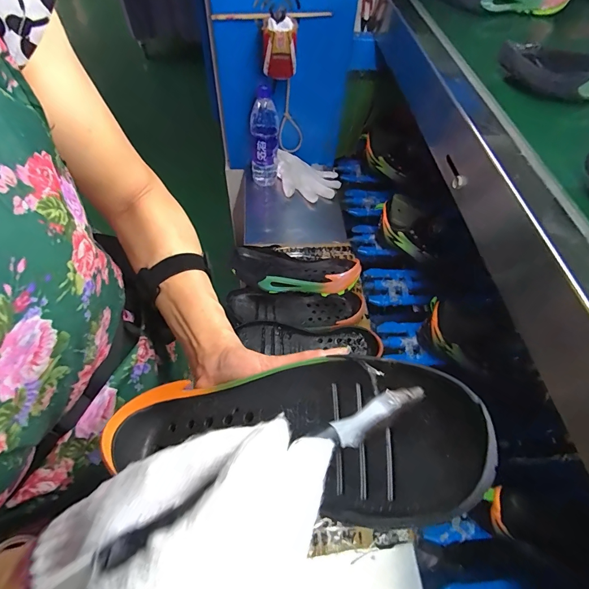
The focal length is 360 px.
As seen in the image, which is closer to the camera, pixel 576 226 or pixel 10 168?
pixel 10 168

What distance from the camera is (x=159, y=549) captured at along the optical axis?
0.442ft

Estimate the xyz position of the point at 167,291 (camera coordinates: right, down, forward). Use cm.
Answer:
(-12.1, -0.3, 34.3)

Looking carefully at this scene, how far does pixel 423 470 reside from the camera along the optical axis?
0.625ft

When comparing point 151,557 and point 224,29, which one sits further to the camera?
point 224,29

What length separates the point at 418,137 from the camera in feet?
2.813

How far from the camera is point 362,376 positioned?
238 mm

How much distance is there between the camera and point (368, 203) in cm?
93.2

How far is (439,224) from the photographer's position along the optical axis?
2.411 feet

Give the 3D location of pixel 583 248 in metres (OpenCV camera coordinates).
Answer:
(0.252, -0.040, 0.313)

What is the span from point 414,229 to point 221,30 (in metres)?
0.555

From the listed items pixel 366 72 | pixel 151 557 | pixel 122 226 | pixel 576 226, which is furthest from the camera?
pixel 366 72

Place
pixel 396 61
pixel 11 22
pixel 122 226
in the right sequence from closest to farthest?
1. pixel 11 22
2. pixel 122 226
3. pixel 396 61

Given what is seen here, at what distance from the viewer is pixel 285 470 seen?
16.4 centimetres

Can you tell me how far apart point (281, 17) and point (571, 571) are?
974mm

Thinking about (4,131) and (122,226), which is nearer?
(4,131)

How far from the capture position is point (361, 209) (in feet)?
3.059

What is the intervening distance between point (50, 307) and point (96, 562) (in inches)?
5.08

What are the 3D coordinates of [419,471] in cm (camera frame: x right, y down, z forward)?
(6.7, 9.4, 19.1)

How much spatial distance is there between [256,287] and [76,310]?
0.450 meters

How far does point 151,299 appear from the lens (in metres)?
0.360

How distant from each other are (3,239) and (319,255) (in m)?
0.649

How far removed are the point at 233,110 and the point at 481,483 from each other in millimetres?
879
